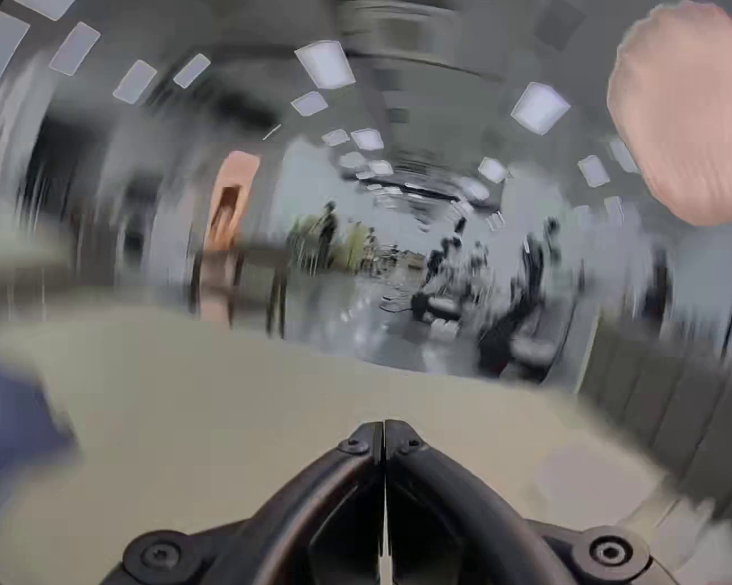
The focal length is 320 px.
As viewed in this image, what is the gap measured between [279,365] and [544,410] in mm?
874

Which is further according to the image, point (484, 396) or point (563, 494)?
point (484, 396)

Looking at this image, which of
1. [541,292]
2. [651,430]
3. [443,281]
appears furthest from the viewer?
[443,281]

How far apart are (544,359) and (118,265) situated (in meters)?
4.22

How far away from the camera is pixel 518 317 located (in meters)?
2.63

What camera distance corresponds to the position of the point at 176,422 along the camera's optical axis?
1.944 ft

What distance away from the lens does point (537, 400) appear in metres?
0.94

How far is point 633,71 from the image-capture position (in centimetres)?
79.2

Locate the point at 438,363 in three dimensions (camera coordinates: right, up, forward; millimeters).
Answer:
(644, -638, 2770)

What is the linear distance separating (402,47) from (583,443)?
4.07m

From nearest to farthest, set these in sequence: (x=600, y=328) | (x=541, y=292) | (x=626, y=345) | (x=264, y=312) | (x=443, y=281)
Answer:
(x=626, y=345) → (x=600, y=328) → (x=264, y=312) → (x=541, y=292) → (x=443, y=281)

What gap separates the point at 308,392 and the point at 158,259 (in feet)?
8.85

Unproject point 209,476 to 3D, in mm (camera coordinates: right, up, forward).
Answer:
(-285, -328, 470)

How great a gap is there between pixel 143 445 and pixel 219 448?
161 mm

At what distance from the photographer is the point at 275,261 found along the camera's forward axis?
218.3cm

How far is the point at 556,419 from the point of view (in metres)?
0.81

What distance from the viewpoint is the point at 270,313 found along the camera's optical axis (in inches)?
72.03

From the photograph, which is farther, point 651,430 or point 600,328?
point 600,328

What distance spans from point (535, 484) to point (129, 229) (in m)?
3.59

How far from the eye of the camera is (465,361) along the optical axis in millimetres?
2850

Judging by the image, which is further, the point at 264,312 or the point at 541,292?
the point at 541,292

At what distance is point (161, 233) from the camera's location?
2.67 metres

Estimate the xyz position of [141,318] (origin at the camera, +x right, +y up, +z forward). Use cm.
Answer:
(-96.3, -11.3, 115.7)
